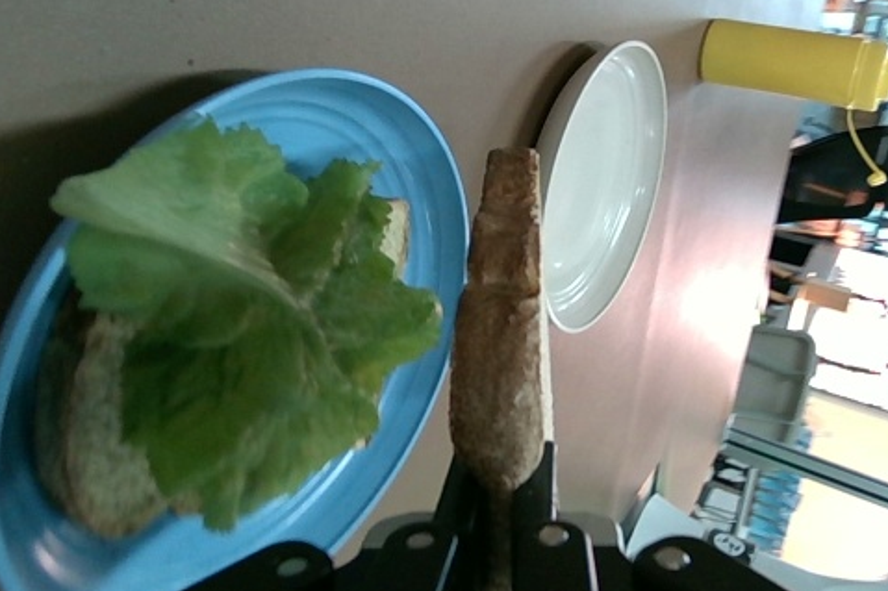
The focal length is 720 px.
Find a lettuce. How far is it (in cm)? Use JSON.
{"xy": [251, 273], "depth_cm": 20.7}
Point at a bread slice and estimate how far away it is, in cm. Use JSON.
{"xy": [97, 477], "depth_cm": 20.5}
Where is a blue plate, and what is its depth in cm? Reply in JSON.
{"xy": [73, 582], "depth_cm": 21.2}
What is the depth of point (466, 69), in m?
0.352
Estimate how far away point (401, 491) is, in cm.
39.2
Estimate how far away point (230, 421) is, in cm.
22.3
